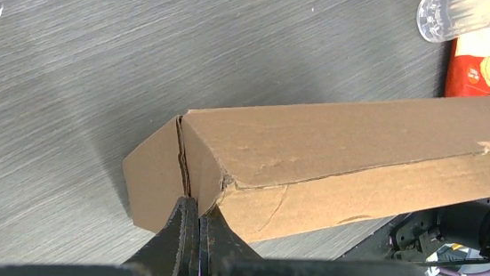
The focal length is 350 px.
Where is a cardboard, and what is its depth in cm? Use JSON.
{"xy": [285, 170], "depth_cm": 14.6}
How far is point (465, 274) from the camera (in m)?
0.533
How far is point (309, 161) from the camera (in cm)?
15.4
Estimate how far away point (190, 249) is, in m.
0.091
